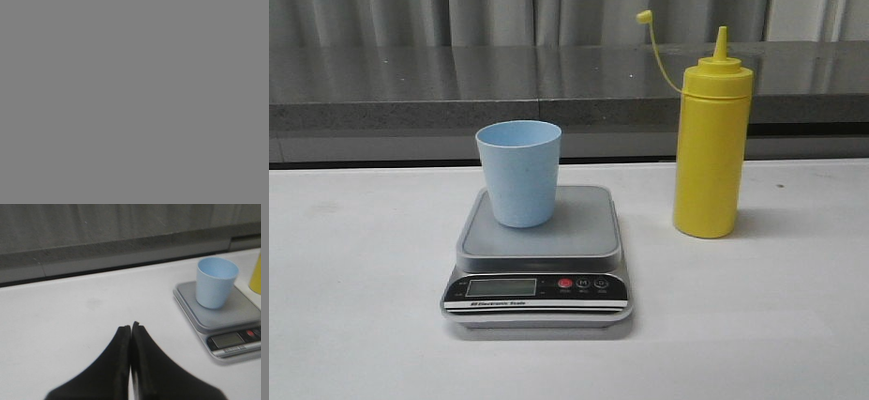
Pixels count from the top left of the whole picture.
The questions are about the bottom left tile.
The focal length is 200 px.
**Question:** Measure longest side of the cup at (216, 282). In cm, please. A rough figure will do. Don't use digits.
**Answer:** ten centimetres

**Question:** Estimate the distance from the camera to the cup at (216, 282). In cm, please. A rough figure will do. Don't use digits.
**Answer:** thirty-six centimetres

